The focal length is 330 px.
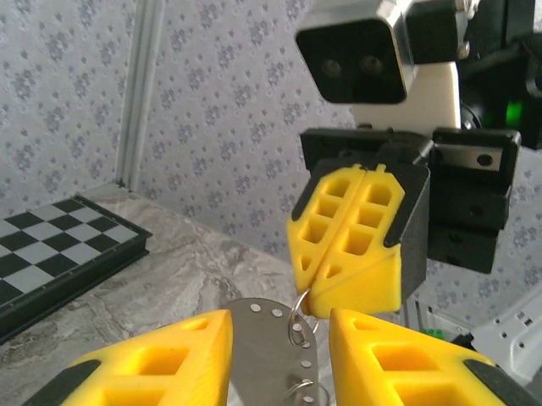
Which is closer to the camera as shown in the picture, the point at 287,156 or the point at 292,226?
the point at 292,226

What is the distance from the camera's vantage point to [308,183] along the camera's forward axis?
0.158 metres

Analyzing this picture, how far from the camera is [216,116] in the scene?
2.488ft

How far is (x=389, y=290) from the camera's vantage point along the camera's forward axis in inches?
4.99

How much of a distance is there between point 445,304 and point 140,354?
2.626 ft

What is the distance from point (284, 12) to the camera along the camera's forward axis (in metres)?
0.647

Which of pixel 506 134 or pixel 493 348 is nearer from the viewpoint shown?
pixel 506 134

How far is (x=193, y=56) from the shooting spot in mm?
728

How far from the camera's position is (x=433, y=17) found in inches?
4.61

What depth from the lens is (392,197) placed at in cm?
13.4

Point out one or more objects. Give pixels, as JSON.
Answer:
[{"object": "keyring", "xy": [295, 314]}]

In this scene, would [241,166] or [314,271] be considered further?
[241,166]

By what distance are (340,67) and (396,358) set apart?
0.366ft

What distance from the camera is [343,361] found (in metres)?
0.075

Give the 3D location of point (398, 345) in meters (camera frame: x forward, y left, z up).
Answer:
(0.070, -0.026, -0.030)

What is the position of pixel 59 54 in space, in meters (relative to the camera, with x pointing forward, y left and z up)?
(0.579, 0.380, 0.263)

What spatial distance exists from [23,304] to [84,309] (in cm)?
8.0
